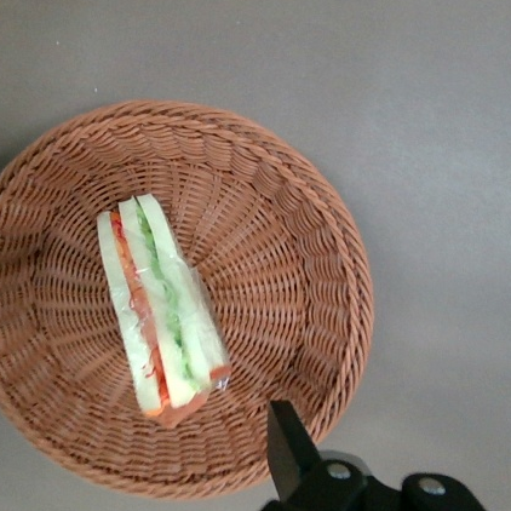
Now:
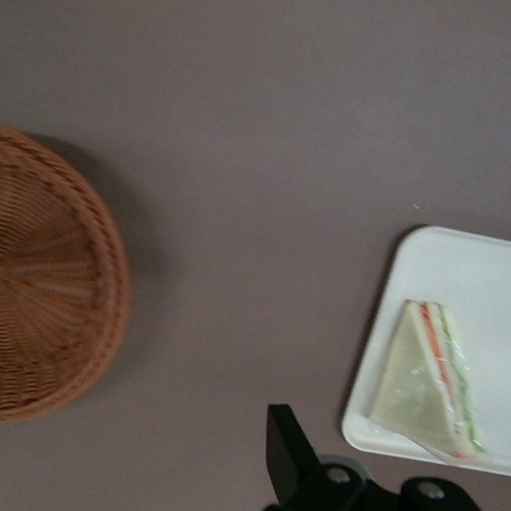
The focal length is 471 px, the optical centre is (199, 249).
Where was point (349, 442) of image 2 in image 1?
out of view
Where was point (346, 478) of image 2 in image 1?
on the gripper
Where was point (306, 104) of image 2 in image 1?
out of view
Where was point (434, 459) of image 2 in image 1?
out of view
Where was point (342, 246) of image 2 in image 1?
out of view
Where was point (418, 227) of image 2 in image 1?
out of view
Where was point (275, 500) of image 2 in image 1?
on the gripper
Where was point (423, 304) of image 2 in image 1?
out of view
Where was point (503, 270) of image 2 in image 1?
out of view
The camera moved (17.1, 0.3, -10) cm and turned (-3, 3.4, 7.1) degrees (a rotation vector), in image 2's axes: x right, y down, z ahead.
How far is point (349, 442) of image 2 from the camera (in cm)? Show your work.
Match in image 1: out of view, so can't triangulate
Depth ~ 52.9 cm
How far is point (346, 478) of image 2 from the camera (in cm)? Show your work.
Match in image 1: it moves with the camera, so can't triangulate
Depth ~ 10.3 cm
